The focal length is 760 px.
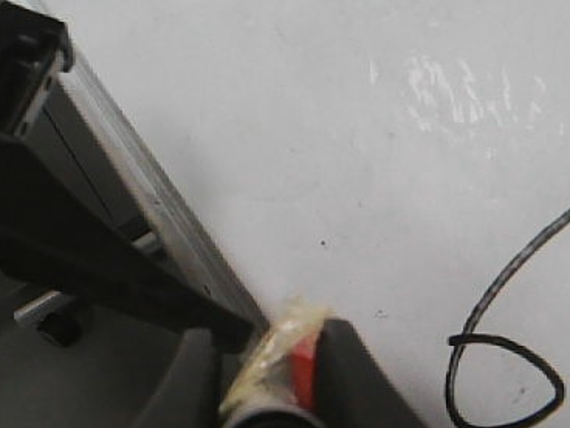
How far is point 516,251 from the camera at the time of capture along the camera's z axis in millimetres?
207

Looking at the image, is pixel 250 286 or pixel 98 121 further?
pixel 98 121

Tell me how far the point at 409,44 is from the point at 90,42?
19.3cm

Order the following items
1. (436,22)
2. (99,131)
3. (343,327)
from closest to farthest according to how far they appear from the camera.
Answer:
1. (343,327)
2. (436,22)
3. (99,131)

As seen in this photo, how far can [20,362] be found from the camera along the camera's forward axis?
4.063 ft

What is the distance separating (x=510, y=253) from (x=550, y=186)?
2.1 cm

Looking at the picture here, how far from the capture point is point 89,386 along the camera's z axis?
46.72 inches

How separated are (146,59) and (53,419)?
3.160 feet

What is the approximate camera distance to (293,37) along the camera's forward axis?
27.2 centimetres

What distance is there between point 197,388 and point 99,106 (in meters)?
0.28

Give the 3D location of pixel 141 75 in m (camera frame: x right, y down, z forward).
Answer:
(-0.064, -0.062, 0.337)

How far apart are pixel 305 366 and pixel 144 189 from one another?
0.23 m

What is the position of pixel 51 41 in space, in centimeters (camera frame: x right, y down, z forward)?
(-6.0, -4.4, 19.2)

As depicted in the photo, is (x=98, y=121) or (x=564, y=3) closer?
(x=564, y=3)

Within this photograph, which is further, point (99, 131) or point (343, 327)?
point (99, 131)

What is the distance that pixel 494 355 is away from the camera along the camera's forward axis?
8.23 inches

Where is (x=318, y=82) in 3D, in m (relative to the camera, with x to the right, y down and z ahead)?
(0.012, -0.045, 0.261)

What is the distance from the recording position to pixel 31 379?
1217mm

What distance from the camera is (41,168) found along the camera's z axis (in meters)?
0.17

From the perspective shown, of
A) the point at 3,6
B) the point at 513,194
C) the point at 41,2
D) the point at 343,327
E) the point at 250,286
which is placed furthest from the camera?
the point at 41,2

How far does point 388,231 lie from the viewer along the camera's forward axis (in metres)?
0.23

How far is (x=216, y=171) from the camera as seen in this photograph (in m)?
0.29

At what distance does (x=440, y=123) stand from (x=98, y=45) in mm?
203
